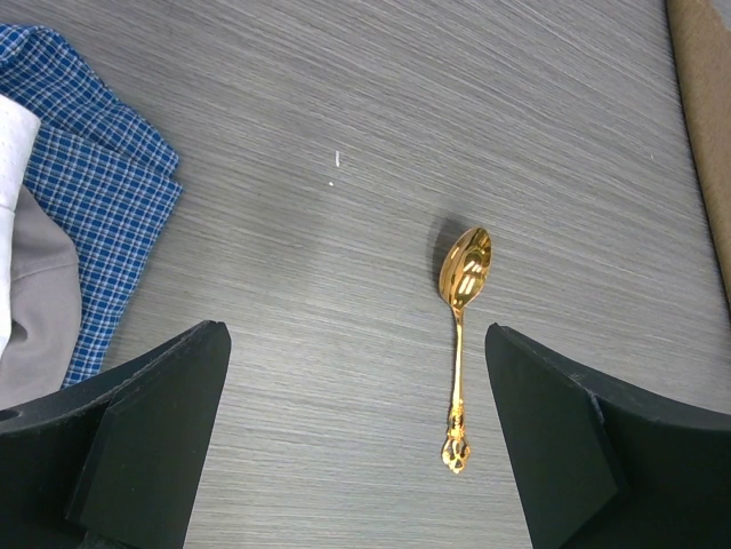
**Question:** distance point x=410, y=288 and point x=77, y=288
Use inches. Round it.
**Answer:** Around 8 in

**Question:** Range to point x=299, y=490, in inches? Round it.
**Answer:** Around 13 in

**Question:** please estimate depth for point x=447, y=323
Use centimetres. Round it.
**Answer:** Around 35 cm

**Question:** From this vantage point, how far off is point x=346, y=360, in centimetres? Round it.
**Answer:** Around 33 cm

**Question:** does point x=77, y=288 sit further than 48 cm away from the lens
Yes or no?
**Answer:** No

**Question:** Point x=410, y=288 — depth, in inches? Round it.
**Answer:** Around 13 in

